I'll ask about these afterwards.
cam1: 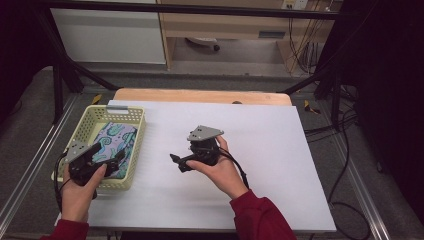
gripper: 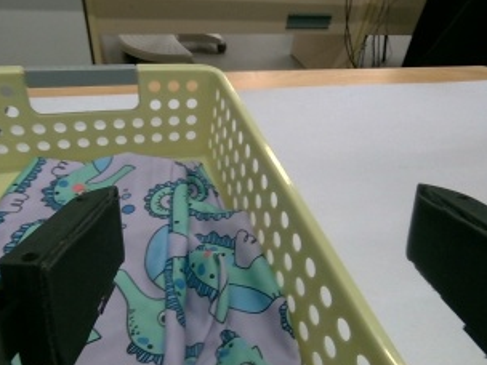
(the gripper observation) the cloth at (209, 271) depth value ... 188 mm
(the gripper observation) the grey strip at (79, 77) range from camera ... 251 mm
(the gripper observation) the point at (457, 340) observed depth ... 220 mm
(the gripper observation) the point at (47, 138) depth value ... 267 mm
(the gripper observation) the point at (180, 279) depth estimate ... 191 mm
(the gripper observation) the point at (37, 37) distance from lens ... 1170 mm
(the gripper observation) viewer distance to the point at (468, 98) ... 501 mm
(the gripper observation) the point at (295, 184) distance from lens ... 312 mm
